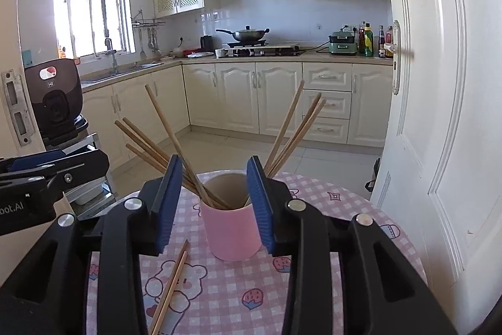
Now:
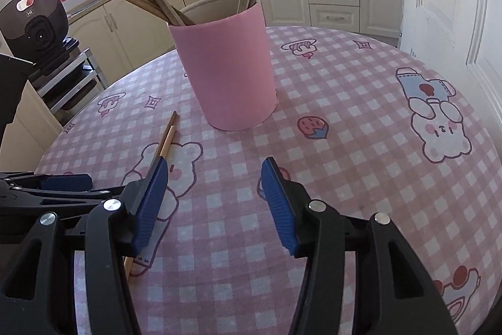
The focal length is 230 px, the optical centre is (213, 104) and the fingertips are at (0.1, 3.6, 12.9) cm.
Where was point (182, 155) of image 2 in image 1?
[192, 273]
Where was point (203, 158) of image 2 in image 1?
[207, 277]
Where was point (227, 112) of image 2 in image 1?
[225, 246]
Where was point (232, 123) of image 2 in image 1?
[228, 255]
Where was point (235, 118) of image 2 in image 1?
[231, 254]
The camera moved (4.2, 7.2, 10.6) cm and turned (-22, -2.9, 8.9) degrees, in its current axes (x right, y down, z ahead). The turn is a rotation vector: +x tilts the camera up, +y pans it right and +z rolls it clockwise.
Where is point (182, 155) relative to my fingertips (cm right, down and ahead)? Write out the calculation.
Same point in image 1: (192, 273)
Lens distortion: large, but it has little effect on this depth
Corrected for the turn = (192, 273) rotated by (22, 2.9, -8.9) degrees = (222, 163)
Parallax in x = 222 - 182 = 40 px
Pixels from centre = 222 - 213 = 9 px
Depth = (focal length * move right - pixels from centre * move ahead) / parallax = (230 * 4.2 - 9 * 10.6) / 40 = (966 - 95.4) / 40 = 870.6 / 40 = 21.8 cm
Right of the camera = (x - centre x) * depth / focal length = (182 - 213) * 21.8 / 230 = -2.9 cm
Down from the camera = (y - centre y) * depth / focal length = (155 - 104) * 21.8 / 230 = 4.8 cm
Offset = (right, down, depth) - fingertips = (-2.9, 4.8, 21.8) - (0.1, 3.6, 12.9) = (-3.0, 1.2, 8.9) cm
Is that point where the fingertips would close? no
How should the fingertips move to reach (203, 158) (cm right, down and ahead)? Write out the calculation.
Same point in image 1: (207, 277)
Lens distortion: too large to triangulate
Depth by eye: about 20.1 cm
Right of the camera: about -1.0 cm
Down from the camera: about 4.9 cm
Offset = (right, down, depth) - fingertips = (-1.0, 4.9, 20.1) - (0.1, 3.6, 12.9) = (-1.1, 1.3, 7.2) cm
Is that point where the fingertips would close? no
